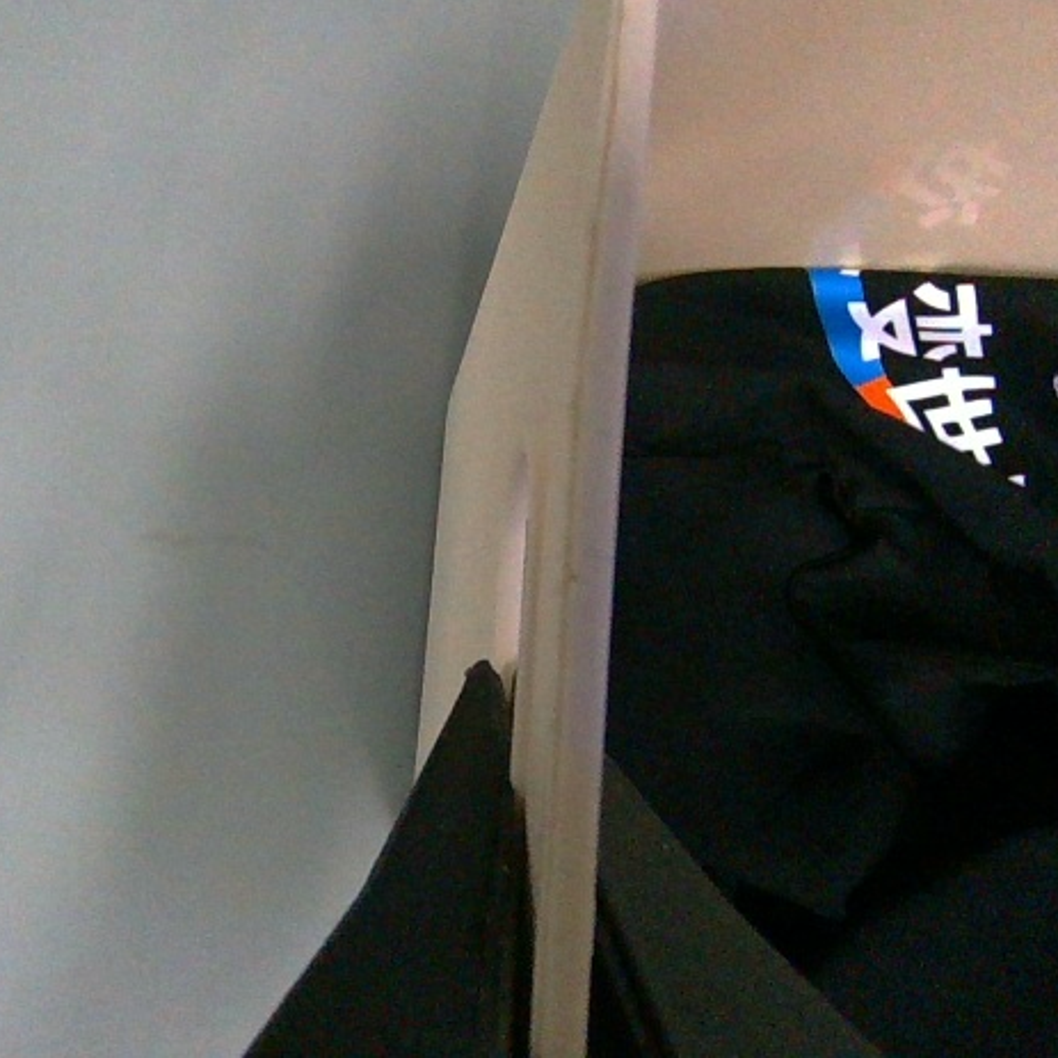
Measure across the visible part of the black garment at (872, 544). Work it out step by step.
Actual span ≈ 18.0 cm
Edges: (872, 275), (872, 915)
Span in pixels = 915 - 275 = 640 px
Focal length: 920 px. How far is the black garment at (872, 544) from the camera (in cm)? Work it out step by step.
Depth = focal length * actual span / span in pixels = 920 * 18.0 / 640 = 25.9 cm
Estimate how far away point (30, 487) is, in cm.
32.6
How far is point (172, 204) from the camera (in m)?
0.340
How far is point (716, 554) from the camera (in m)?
0.264
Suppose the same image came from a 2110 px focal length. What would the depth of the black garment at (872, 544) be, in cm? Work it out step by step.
Depth = focal length * actual span / span in pixels = 2110 * 18.0 / 640 = 59.3 cm
